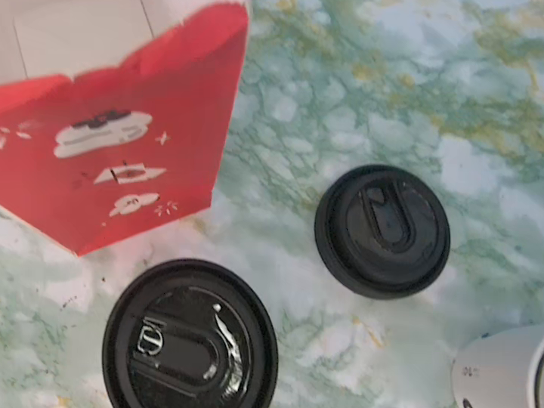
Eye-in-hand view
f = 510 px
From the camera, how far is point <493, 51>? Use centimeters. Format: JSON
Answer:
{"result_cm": 44.6}
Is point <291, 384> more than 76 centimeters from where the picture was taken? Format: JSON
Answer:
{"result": false}
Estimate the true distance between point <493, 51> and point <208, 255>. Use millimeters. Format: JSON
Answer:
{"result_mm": 275}
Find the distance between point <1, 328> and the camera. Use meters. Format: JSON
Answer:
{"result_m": 0.347}
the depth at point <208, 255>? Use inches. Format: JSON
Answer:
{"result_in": 15.0}
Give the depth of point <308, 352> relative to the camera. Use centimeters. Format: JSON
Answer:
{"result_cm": 37.8}
